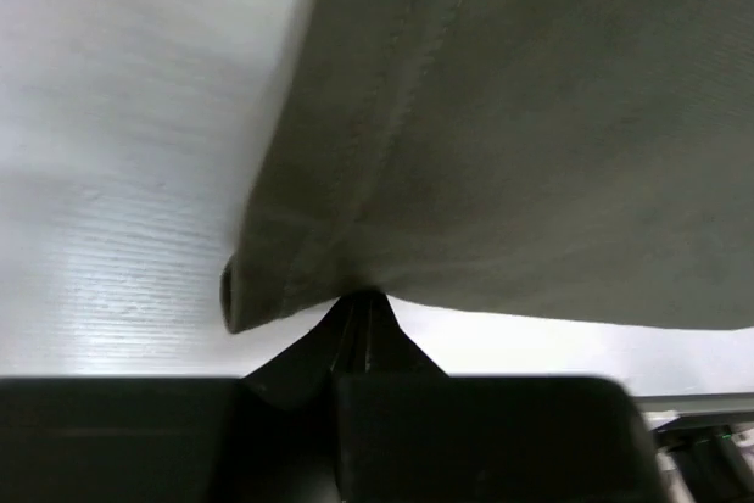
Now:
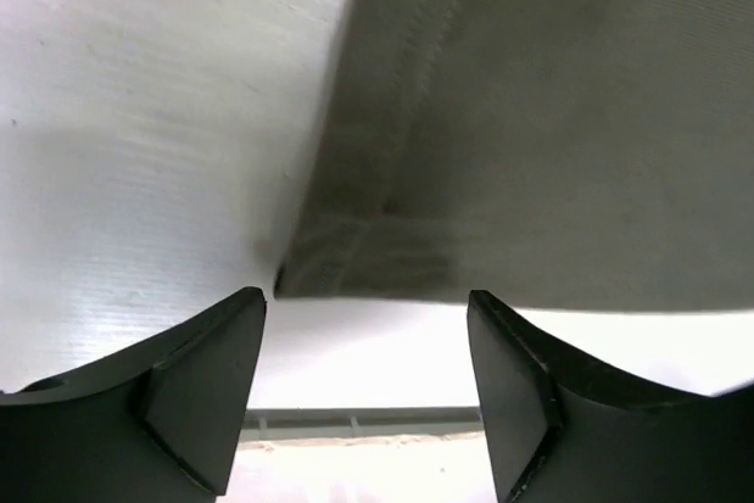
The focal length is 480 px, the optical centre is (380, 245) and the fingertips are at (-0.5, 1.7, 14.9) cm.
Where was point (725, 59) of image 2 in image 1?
out of view
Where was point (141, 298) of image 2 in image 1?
[140, 313]
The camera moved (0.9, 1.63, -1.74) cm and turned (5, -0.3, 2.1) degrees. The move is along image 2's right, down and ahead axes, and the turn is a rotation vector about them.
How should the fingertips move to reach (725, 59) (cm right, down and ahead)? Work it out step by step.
In image 1: out of view, so can't triangulate
Estimated depth ≈ 13.1 cm
Right of the camera ≈ 9.6 cm
Down from the camera ≈ -5.2 cm
Offset = (right, down, depth) - fingertips = (9.6, -5.2, 13.1) - (-0.5, 1.7, 14.9) = (10.1, -6.9, -1.8) cm
Between the fingers? no
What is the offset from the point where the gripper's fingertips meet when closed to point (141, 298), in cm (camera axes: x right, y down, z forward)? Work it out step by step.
In image 1: (140, 313)
Lens distortion: small
With the camera's turn undone = (140, 313) rotated by (-5, 0.3, -2.1) degrees = (143, 365)
Disparity in y = 365 - 298 = 67 px
Pixels from centre = 365 - 245 = 120 px
Depth = (focal length * move down - pixels from centre * move ahead) / disparity = (480 * 1.63 - 120 * (-1.74)) / 67 = (782.4 - (-208.8)) / 67 = 991.2 / 67 = 14.8 cm
Right of the camera = (x - centre x) * depth / focal length = (141 - 380) * 14.8 / 480 = -7.4 cm
Down from the camera = (y - centre y) * depth / focal length = (298 - 245) * 14.8 / 480 = 1.6 cm
Offset = (right, down, depth) - fingertips = (-7.4, 1.6, 14.8) - (-0.5, 1.7, 14.9) = (-6.9, -0.1, -0.1) cm
Between the fingers? no
